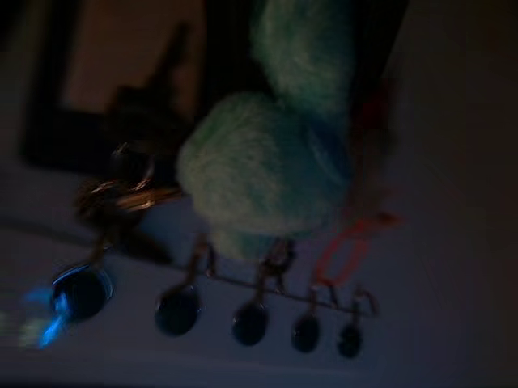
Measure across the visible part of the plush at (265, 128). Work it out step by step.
Physical span ≈ 3.1 cm
Edges: (198, 127), (346, 131)
Span in pixels = sqrt((346 - 198)^2 + (131 - 127)^2) = 148 px
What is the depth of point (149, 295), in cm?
16.9
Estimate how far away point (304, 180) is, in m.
0.060
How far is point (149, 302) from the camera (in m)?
0.169
